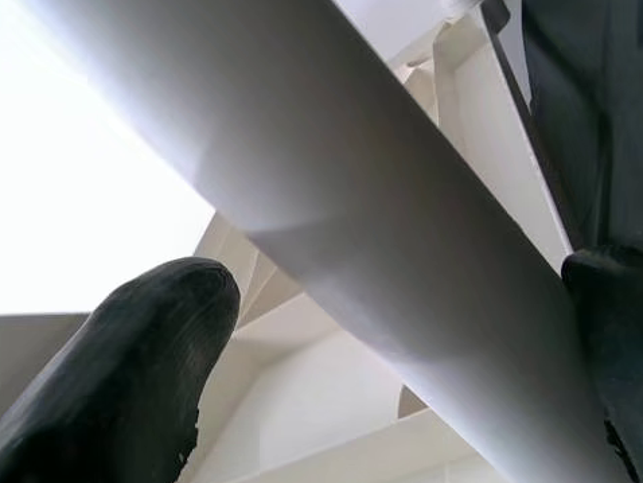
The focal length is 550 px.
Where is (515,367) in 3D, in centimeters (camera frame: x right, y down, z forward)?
(3.1, 2.0, 8.5)

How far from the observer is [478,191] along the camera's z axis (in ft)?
0.273

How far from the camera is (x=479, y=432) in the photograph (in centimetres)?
9.4

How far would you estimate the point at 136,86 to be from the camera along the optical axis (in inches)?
2.74

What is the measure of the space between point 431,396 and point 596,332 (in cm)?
2.9

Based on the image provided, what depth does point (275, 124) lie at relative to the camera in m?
0.069

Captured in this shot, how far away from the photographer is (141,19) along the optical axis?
65 millimetres

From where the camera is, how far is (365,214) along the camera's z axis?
2.94 inches

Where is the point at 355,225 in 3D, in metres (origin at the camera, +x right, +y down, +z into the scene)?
(0.005, -0.002, 0.075)

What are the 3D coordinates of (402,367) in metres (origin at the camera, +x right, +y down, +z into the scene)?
(0.014, 0.021, 0.092)

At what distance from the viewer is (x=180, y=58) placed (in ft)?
0.218

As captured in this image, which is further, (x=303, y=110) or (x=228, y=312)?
(x=228, y=312)

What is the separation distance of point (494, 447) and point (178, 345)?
2.28 inches

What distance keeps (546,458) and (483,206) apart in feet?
0.151

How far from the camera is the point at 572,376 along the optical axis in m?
0.087

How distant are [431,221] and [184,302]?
0.038 m

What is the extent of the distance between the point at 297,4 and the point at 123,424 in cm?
5.6

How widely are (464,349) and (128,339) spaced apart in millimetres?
49

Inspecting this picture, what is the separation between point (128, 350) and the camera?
68mm

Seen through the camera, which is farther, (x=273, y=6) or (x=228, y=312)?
(x=228, y=312)
